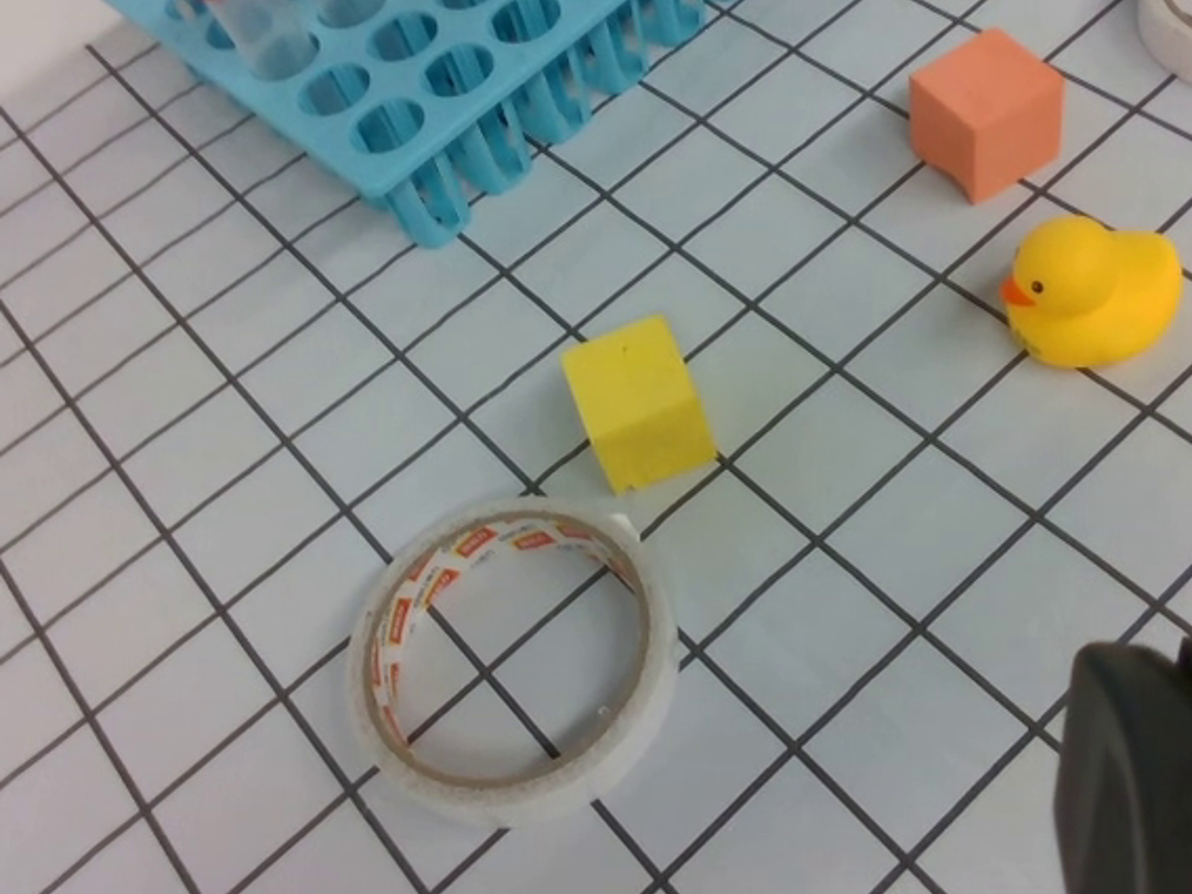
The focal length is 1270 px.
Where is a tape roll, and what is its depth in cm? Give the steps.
Pixel: (538, 529)
Endpoints: (351, 709), (672, 617)
Size in pixels = sqrt((672 - 351)^2 + (709 - 617)^2) = 334 px
Actual size ≈ 9.0 cm
Distance from the camera = focal length * actual size / size in pixels = 1270 * 9.0 / 334 = 34.2 cm
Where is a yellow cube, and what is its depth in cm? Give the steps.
Pixel: (632, 387)
Endpoints: (610, 332), (666, 477)
Size in pixels = sqrt((666 - 610)^2 + (477 - 332)^2) = 155 px
Actual size ≈ 4.7 cm
Distance from the camera = focal length * actual size / size in pixels = 1270 * 4.7 / 155 = 38.5 cm
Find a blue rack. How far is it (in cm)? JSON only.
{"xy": [487, 53], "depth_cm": 45.3}
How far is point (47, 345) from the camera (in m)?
0.479
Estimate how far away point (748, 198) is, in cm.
45.8
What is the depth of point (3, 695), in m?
0.393
